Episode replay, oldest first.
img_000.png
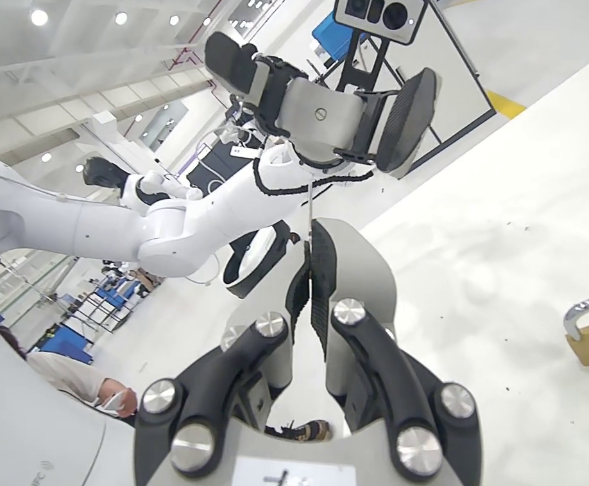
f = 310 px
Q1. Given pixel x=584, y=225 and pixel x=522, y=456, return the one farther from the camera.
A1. pixel x=584, y=225

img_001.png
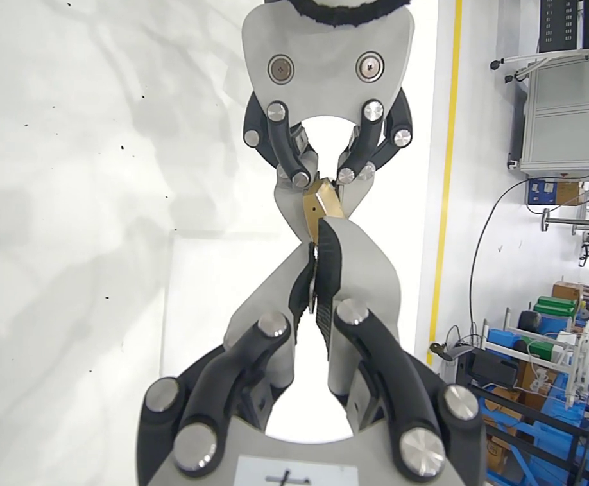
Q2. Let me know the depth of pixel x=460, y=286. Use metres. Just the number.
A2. 2.24

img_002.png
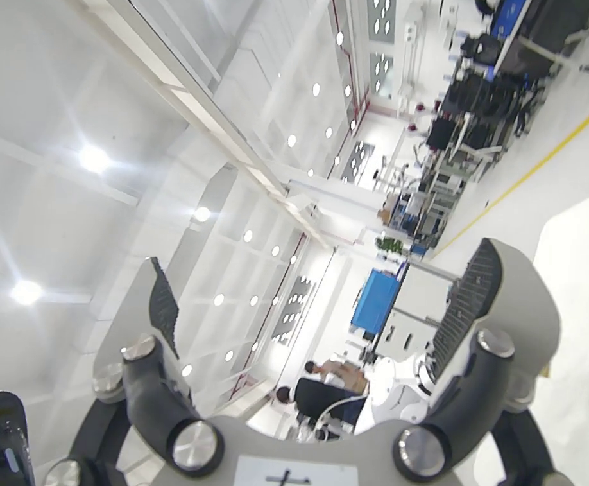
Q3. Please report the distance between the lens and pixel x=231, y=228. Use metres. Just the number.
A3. 6.90

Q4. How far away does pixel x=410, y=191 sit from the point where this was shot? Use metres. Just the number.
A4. 6.57

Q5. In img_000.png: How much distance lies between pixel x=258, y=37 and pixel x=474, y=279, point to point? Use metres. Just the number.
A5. 6.89

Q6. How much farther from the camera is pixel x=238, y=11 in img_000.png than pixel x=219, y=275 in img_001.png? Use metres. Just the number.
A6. 5.44

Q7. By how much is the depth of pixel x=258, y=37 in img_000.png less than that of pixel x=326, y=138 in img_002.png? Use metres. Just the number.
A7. 3.05

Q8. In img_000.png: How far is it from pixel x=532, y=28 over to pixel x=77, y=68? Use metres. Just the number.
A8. 5.81

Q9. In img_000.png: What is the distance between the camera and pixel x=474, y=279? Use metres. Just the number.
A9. 0.32

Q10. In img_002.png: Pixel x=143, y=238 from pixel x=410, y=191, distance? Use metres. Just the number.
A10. 5.40

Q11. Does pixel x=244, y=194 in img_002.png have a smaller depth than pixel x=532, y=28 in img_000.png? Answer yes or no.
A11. no

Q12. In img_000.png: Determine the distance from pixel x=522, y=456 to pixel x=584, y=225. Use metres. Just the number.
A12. 0.20

